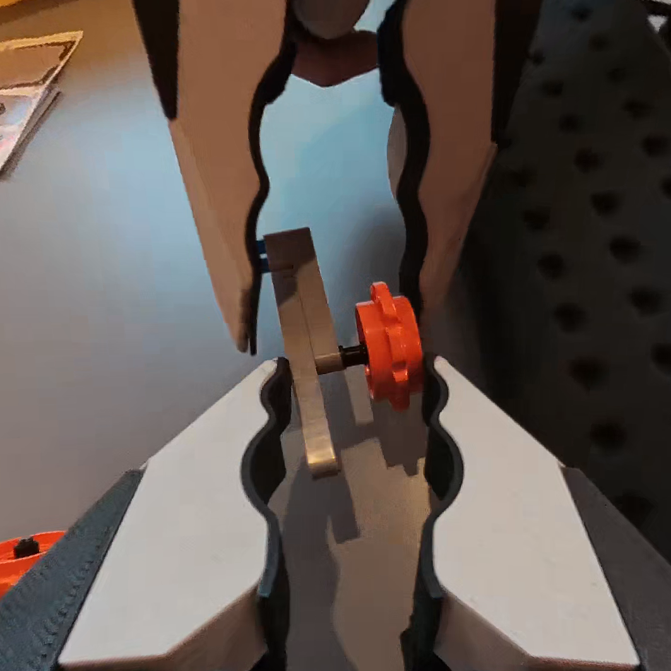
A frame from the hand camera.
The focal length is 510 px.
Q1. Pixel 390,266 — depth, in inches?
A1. About 8.7 in.

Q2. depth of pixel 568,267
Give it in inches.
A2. About 6.8 in.

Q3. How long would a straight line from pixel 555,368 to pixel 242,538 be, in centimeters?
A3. About 11.7 cm.

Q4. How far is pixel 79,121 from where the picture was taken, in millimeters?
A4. About 335 mm.

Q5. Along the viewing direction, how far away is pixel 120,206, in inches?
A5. About 11.2 in.

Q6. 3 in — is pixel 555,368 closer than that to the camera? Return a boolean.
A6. False

